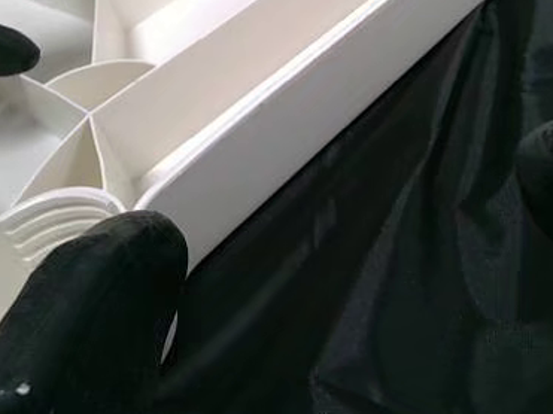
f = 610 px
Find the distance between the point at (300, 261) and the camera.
Its depth is about 15.9 centimetres.
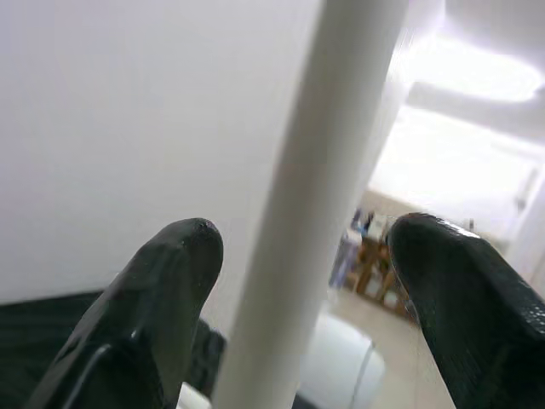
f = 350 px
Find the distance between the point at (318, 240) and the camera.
Its depth is about 10.4 centimetres.
